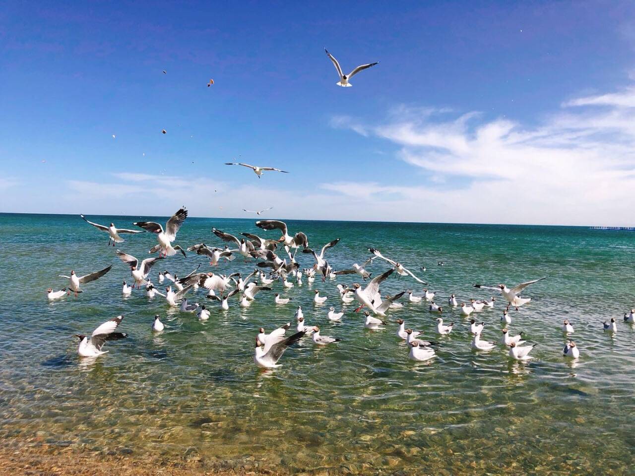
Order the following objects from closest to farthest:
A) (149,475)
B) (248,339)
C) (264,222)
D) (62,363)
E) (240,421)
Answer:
(149,475) < (240,421) < (62,363) < (248,339) < (264,222)

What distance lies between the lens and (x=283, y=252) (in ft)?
144

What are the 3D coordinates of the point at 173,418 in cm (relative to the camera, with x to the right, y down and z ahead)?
(-270, 339, 757)

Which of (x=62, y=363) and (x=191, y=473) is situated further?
(x=62, y=363)

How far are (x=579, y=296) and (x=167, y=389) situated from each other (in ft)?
68.6

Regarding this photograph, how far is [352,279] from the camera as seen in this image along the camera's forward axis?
86.6ft

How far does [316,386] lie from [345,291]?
10506 millimetres

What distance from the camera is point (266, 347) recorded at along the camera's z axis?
406 inches

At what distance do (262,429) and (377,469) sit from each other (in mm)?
2180

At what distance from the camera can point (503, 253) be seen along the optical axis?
4978 centimetres

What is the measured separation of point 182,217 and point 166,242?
1162 millimetres

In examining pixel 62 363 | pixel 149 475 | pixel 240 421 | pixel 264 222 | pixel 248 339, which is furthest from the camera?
pixel 264 222

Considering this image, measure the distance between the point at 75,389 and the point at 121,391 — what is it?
3.26ft

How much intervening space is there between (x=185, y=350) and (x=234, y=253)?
25826 millimetres

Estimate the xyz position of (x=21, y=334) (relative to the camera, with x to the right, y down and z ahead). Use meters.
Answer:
(-9.15, 2.98, 12.50)

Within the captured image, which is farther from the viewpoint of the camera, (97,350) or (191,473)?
(97,350)

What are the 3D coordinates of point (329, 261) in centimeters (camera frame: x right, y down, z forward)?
(108, 218, 3741)

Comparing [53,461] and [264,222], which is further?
[264,222]

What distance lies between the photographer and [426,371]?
33.7ft

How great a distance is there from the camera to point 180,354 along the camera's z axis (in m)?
11.3

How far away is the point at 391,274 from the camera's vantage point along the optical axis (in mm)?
30469

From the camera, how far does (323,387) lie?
9.20m

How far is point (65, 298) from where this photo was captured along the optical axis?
18.1 m
